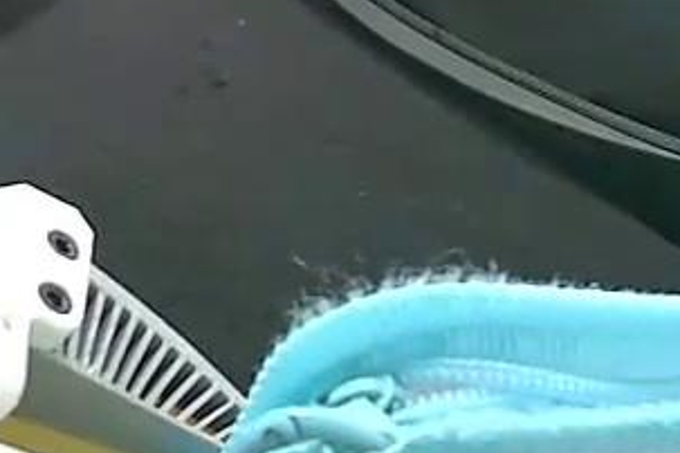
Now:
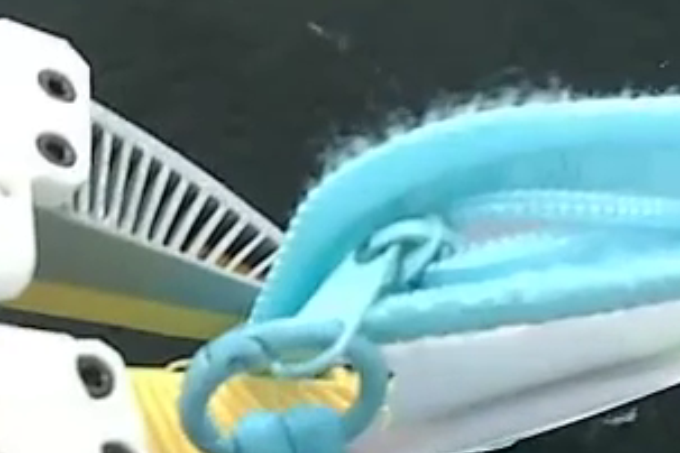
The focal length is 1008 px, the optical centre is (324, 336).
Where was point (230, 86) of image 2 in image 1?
[215, 306]
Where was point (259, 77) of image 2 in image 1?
[242, 299]
